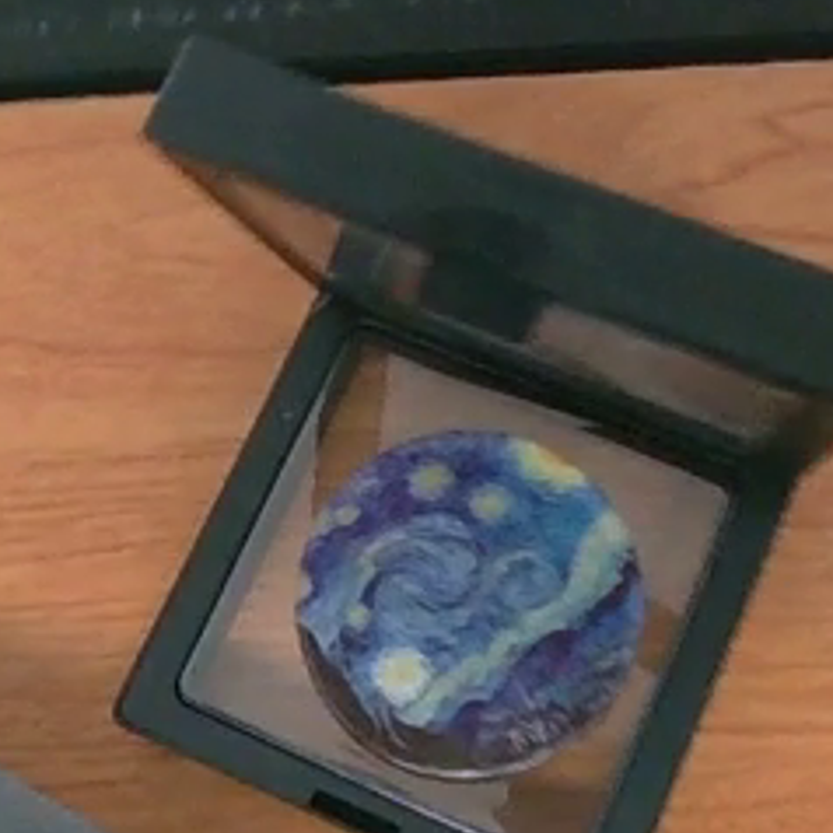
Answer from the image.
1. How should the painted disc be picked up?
Gently, by its edges.
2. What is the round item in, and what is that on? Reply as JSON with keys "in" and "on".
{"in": "open black case", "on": "wooden surface"}
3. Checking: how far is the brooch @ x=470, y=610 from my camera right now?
172 mm
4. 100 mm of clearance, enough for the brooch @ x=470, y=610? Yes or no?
Yes
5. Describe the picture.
An open black case with clear film holds a round disc decorated with a swirling blue and yellow starry night painting, resting on a wood-grain surface.
